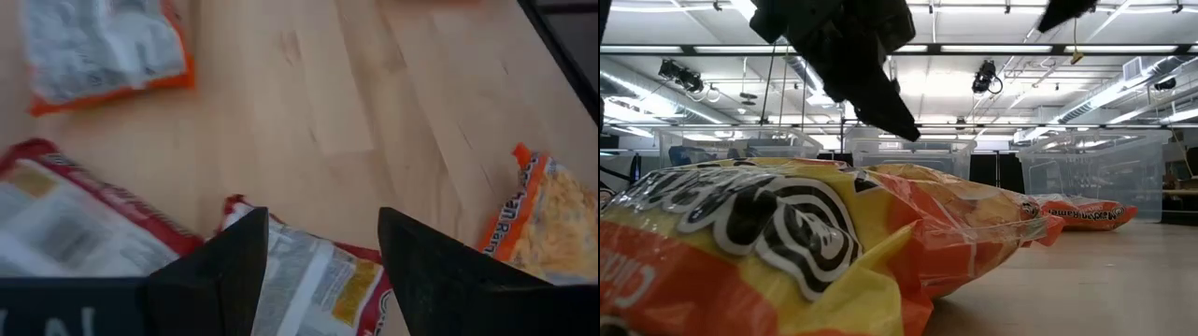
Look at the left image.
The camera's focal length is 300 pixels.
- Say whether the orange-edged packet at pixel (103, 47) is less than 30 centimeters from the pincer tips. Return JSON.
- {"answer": true}
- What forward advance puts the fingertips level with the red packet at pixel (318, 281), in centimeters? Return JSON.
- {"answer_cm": 3.4}
